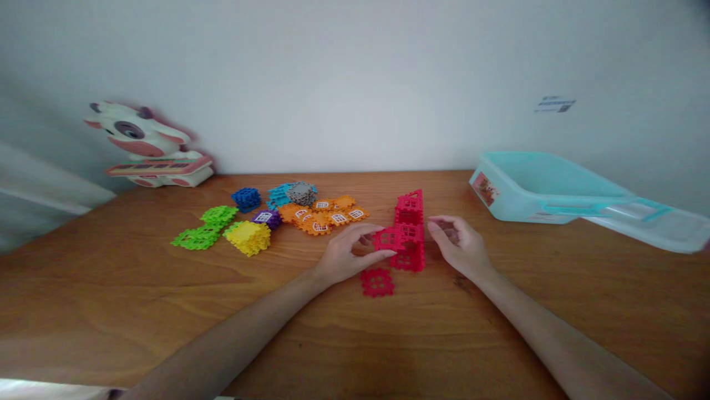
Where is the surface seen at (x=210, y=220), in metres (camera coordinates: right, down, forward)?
(-0.334, 0.083, 0.412)

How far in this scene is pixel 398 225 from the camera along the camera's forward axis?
343 mm

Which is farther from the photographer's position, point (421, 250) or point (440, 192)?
point (440, 192)

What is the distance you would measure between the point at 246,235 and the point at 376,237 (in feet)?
0.81

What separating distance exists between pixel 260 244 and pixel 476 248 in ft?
1.26

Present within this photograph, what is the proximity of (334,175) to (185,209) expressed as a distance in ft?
1.57

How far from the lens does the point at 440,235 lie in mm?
284

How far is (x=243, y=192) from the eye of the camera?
1.531ft

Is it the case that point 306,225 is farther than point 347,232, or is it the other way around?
point 306,225

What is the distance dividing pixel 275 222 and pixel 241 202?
15.1 centimetres

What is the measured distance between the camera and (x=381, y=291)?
0.924 ft

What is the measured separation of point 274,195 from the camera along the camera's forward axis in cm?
50.7

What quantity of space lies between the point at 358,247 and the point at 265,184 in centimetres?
43.2

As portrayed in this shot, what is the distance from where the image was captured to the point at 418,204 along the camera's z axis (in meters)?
0.39

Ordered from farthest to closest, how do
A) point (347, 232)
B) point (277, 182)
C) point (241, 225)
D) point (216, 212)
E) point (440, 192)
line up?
point (277, 182) → point (440, 192) → point (216, 212) → point (241, 225) → point (347, 232)

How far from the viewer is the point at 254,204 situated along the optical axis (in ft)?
1.59

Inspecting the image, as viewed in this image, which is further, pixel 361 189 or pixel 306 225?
pixel 361 189

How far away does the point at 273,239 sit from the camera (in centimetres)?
38.9

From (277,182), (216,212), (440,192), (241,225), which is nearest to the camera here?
(241,225)

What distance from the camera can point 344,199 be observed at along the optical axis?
48.3 centimetres

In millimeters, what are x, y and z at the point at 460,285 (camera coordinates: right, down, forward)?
(184, 199, 287)

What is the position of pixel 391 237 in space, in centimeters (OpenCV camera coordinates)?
(6.9, 9.6, 28.7)

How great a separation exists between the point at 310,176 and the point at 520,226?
59.5cm
